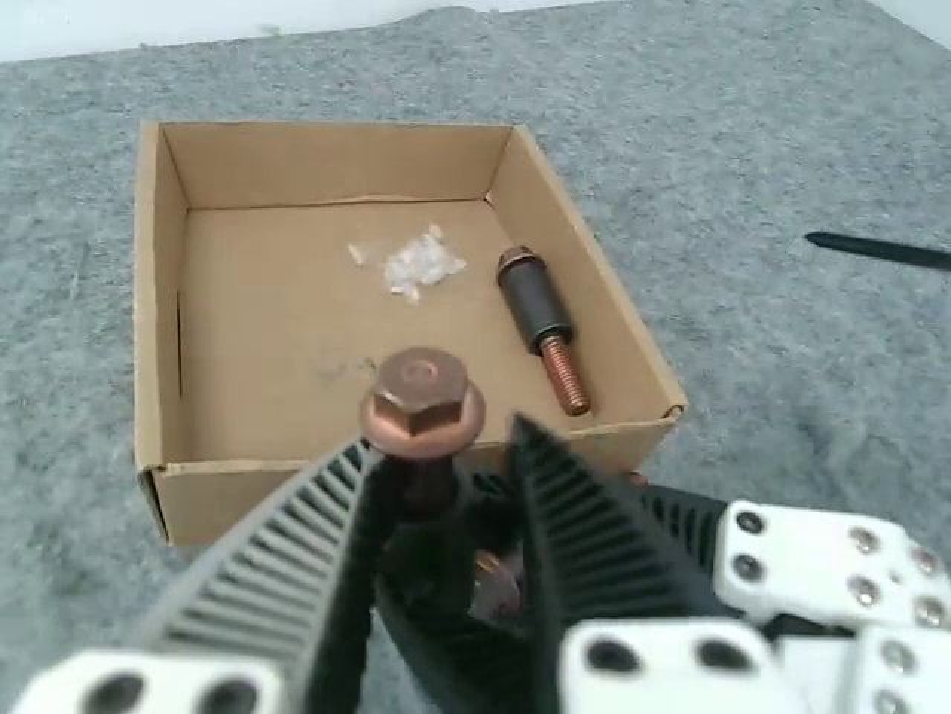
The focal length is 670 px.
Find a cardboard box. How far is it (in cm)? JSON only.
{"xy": [156, 374], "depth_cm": 16.9}
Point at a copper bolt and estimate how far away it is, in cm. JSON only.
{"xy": [424, 399], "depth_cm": 10.1}
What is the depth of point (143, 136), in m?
0.24
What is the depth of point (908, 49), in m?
0.53
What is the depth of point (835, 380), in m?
0.27
